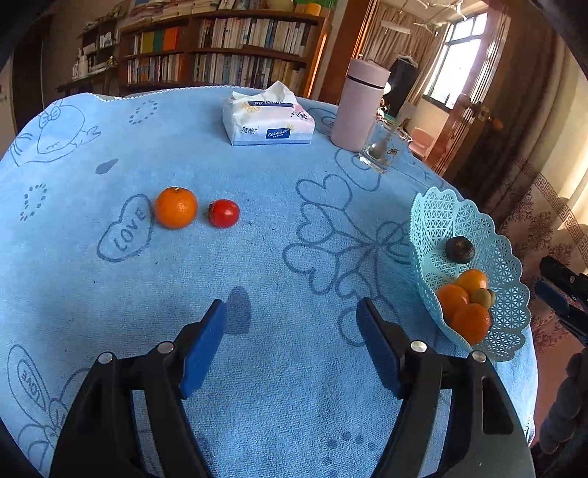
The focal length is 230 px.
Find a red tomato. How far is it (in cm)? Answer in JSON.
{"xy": [223, 211], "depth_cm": 18.7}
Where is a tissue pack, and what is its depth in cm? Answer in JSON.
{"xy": [270, 117], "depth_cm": 27.7}
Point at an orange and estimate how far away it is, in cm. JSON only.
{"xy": [176, 204], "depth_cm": 16.8}
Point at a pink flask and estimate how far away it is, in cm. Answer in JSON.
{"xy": [366, 78], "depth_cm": 25.4}
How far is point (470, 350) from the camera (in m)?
0.118
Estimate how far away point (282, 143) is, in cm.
31.0
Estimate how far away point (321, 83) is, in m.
1.120
